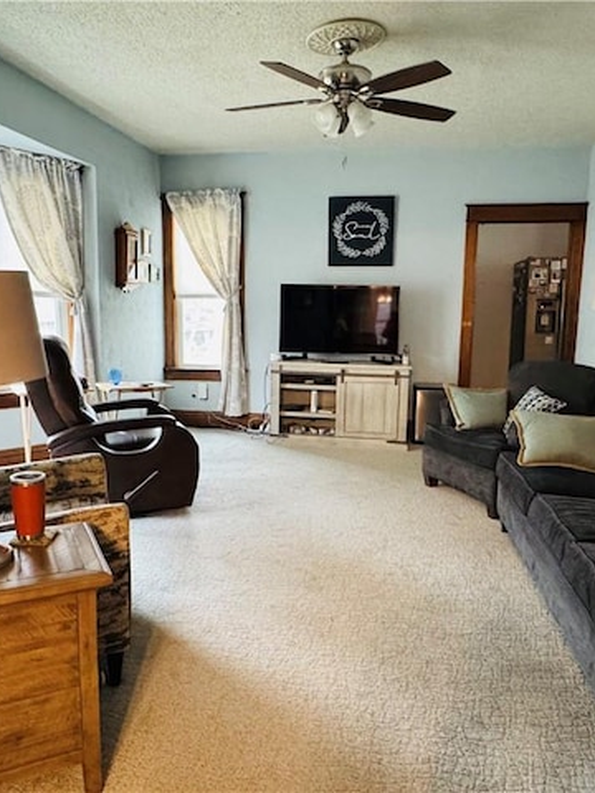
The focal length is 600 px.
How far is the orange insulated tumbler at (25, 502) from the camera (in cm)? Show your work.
Endpoints: (27, 470), (27, 542)
True span: about 19.3 cm
Span in the image = 542 - 470 = 72 px
Depth = focal length * true span / span in the image = 600 * 19.3 / 72 = 160.8 cm
